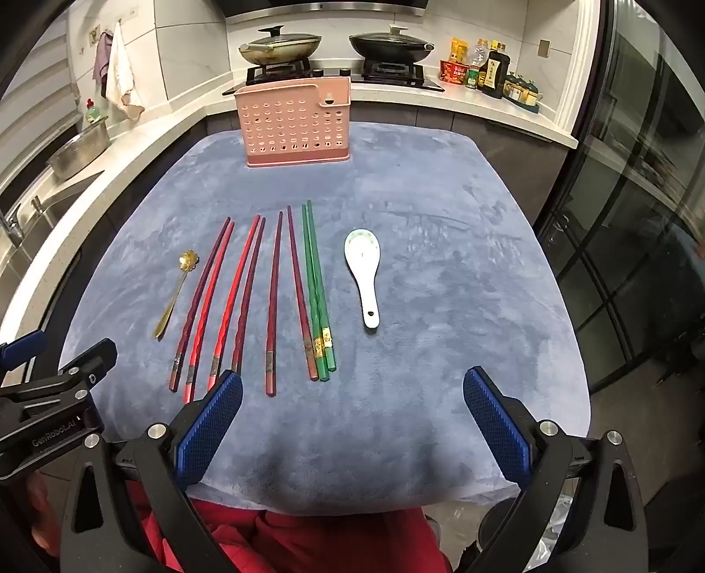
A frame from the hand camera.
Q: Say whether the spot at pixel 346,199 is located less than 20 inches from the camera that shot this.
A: Yes.
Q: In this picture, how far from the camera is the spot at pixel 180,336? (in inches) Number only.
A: 9.5
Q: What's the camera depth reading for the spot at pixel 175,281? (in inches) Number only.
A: 11.1
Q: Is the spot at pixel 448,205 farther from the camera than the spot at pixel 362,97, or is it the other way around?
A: spot at pixel 362,97
